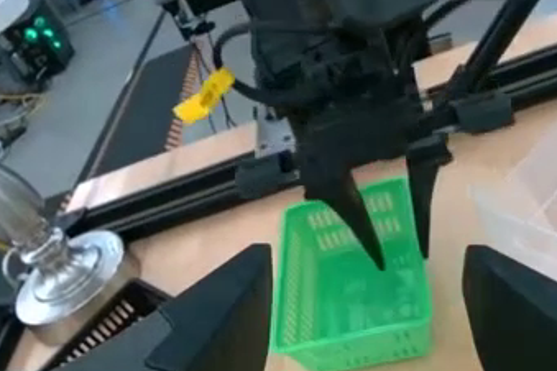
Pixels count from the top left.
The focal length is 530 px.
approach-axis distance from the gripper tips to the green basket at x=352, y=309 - 272 millimeters
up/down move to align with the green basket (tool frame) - down 185 millimeters
